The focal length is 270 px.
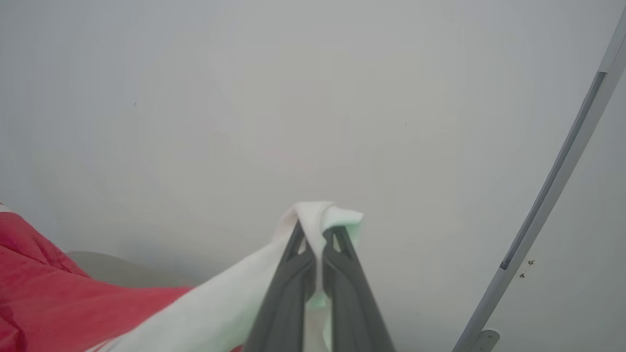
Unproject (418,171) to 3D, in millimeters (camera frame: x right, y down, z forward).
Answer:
(183, -8, 466)

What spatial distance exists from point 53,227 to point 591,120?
1.406 meters

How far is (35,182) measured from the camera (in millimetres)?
818

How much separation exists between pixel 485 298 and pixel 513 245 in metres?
0.133

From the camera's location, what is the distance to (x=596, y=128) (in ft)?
1.248

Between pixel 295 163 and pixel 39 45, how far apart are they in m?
0.641

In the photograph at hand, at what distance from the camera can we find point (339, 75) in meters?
0.431

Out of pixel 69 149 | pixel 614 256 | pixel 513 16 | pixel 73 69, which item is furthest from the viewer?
pixel 69 149

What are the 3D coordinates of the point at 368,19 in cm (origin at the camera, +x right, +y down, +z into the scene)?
(8.2, -22.9, 38.8)

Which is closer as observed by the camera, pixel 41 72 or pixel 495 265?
pixel 495 265

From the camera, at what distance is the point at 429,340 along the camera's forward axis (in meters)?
0.617

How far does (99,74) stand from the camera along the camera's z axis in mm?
554

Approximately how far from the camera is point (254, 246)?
642mm

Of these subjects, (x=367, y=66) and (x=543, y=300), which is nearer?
(x=367, y=66)

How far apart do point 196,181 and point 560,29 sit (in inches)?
26.61

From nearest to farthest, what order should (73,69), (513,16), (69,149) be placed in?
(513,16) → (73,69) → (69,149)

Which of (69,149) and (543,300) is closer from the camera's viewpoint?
(543,300)

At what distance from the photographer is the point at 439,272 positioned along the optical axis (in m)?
0.539

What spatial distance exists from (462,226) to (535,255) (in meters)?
0.164

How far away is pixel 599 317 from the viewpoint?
530 mm

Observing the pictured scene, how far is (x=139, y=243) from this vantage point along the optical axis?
77.0 centimetres

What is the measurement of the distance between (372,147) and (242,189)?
0.286m

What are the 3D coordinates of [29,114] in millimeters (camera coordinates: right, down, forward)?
(-772, -166, 703)
